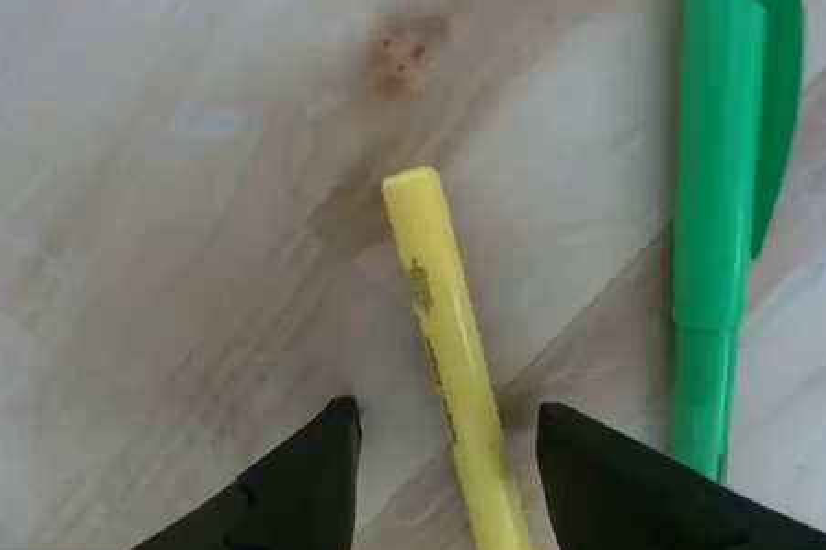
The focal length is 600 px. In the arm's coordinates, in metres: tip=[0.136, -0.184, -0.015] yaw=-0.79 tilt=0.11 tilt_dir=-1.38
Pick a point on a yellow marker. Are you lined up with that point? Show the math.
Yellow marker: at (451, 379)
Where the gripper would land: (440, 424)
Gap right in the image ≈ -0.001 m
Gap up in the image ≈ 0.016 m
Image right, in the arm's axes = (cos(yaw), sin(yaw)) = (cos(-0.79), sin(-0.79)) = (0.704, -0.710)
Image up, in the arm's axes = (-sin(yaw), cos(yaw)) = (0.710, 0.704)
Move = gap right · image right + gap up · image up = -0.001 · (0.704, -0.710) + 0.016 · (0.710, 0.704) = (0.011, 0.012) m
Target = tip + move = (0.136, -0.184) + (0.011, 0.012) = (0.147, -0.172) m
Length of the move = √(0.011² + 0.012²) = 0.016 m
Lined up (within 0.02 m)? 0.016 < 0.02, so yes
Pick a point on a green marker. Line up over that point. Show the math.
Green marker: at (712, 223)
Where the gripper would land: (440, 424)
Gap right in the image ≈ 0.040 m
Gap up in the image ≈ 0.039 m
Image right, in the arm's axes = (cos(yaw), sin(yaw)) = (cos(-0.79), sin(-0.79)) = (0.704, -0.710)
Image up, in the arm's axes = (-sin(yaw), cos(yaw)) = (0.710, 0.704)
Move = gap right · image right + gap up · image up = 0.040 · (0.704, -0.710) + 0.039 · (0.710, 0.704) = (0.056, -0.001) m
Target = tip + move = (0.136, -0.184) + (0.056, -0.001) = (0.192, -0.185) m
Length of the move = √(0.056² + (-0.001)²) = 0.056 m
Lined up to begin with (within 0.02 m)? 0.056 ≥ 0.02, so no
